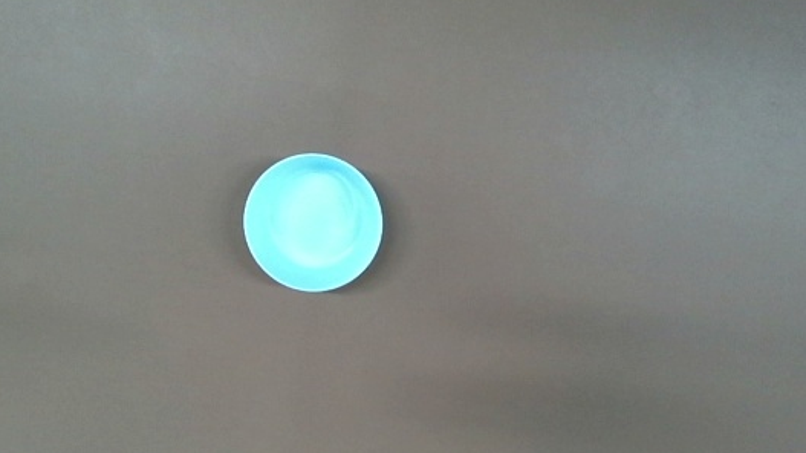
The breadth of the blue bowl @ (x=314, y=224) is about 12.1 centimetres.
